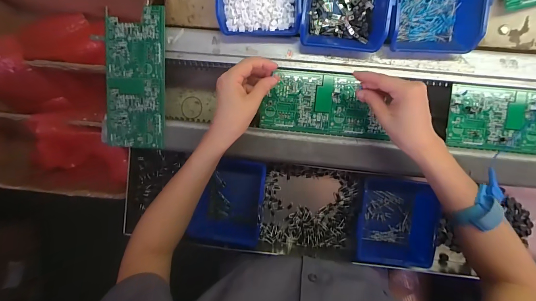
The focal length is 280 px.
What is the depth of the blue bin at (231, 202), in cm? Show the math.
Opposite edges: (236, 159), (221, 242)
Actual span ≈ 14.6 cm
Span in pixels = √((236 - 221)² + (242 - 159)²) = 84 px
Depth = focal length × actual span / span in pixels = 280 × 14.6 / 84 = 48.7 cm
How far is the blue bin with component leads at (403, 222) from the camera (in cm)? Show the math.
Opposite edges: (398, 178), (398, 266)
Actual span ≈ 14.8 cm
Span in pixels = 266 - 178 = 88 px
Depth = focal length × actual span / span in pixels = 280 × 14.8 / 88 = 47.1 cm
